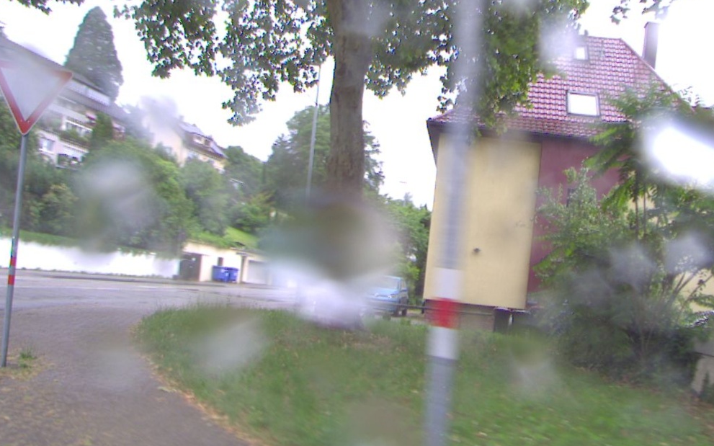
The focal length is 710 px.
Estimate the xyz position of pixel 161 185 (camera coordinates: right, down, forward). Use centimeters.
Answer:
(-1374, -242, 5317)

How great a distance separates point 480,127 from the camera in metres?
2.44

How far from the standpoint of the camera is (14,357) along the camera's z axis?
884cm

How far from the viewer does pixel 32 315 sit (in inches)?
528

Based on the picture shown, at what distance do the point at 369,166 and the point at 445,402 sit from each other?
497 centimetres

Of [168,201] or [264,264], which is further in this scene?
[264,264]

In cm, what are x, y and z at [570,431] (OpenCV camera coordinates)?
(207, 194, 656)

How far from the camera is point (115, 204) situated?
42.9 meters

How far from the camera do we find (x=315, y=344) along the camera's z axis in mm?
10353

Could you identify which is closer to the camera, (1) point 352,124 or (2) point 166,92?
(2) point 166,92

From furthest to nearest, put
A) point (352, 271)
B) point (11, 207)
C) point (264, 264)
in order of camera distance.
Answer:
point (264, 264), point (11, 207), point (352, 271)

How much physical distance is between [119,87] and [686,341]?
8371 millimetres

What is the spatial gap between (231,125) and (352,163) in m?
6.54

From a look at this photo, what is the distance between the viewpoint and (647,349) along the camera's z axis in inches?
459

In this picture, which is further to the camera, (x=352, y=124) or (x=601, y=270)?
(x=601, y=270)

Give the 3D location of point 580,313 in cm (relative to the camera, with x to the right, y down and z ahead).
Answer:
(381, 147, 1169)

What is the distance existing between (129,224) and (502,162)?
27692mm

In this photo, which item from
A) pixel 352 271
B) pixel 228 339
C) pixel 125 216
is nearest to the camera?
pixel 228 339

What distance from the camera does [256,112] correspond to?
681 inches

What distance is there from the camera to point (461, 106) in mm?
2440

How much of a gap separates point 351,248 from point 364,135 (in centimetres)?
175

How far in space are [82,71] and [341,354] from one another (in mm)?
4729

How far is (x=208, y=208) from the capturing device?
6531cm
